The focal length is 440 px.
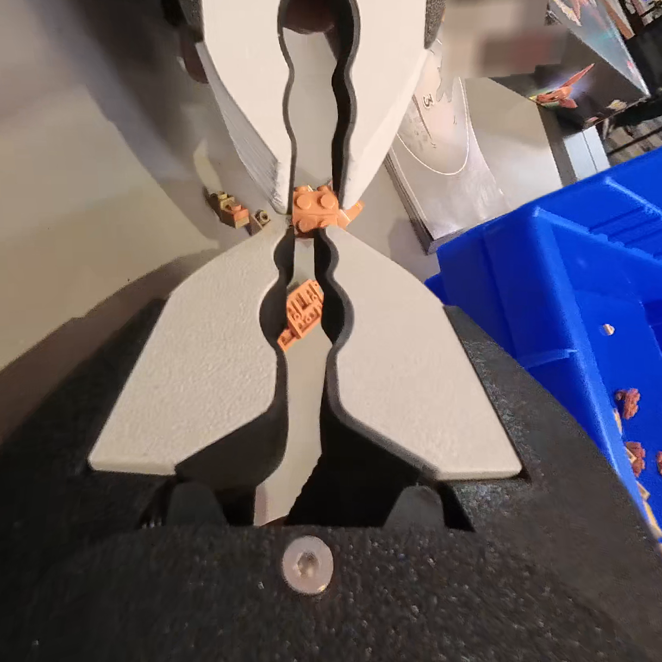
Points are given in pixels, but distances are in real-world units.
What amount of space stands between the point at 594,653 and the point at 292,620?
0.031 m

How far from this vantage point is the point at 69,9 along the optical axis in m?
0.151

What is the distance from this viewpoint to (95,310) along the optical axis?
139 millimetres

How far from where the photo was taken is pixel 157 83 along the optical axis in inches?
6.68

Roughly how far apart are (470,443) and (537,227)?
0.473 feet

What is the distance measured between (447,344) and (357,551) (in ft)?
0.146

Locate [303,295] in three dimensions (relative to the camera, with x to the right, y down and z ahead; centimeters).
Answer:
(-1.2, -1.7, 18.4)

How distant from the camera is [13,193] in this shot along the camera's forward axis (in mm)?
129

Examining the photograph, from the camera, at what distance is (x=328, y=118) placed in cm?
23.6

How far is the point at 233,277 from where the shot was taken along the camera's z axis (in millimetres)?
101

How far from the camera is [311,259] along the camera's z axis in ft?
0.671

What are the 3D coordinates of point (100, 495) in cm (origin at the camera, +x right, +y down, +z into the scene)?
(-3.2, 2.1, 6.3)

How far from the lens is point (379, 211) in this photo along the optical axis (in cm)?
24.6

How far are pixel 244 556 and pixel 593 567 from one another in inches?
1.69

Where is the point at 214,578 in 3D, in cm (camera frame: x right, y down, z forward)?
(-1.3, 2.6, 5.3)

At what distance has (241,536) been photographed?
0.057 m
